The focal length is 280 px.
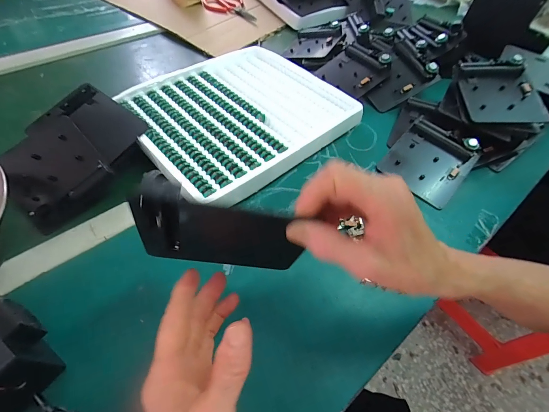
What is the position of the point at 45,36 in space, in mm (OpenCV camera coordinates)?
(-485, -359, 592)

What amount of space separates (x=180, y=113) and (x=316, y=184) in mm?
342

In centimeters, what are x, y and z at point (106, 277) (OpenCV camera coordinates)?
(-18.9, 8.1, 31.6)

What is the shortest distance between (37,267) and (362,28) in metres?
0.695

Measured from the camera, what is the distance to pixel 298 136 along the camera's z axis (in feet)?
1.445

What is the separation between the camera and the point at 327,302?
1.029 feet

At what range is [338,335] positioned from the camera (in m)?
0.301

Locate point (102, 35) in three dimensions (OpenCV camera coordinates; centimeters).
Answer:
(-37.7, -37.4, 61.2)

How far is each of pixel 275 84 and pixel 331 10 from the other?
0.361 m

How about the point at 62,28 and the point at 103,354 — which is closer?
the point at 103,354

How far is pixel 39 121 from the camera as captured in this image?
15.47 inches

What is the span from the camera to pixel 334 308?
310 millimetres

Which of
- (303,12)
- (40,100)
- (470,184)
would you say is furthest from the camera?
(303,12)

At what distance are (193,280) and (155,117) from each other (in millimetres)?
309

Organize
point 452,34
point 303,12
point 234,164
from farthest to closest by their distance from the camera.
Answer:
point 303,12 → point 452,34 → point 234,164

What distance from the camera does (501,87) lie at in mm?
460

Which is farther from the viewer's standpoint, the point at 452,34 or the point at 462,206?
the point at 452,34

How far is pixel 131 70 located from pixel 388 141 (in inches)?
20.17

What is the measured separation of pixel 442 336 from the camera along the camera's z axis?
105.2 centimetres

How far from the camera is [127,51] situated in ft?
1.926

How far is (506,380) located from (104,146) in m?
1.395

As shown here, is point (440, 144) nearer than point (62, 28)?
Yes

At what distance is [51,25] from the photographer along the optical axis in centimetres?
62.2
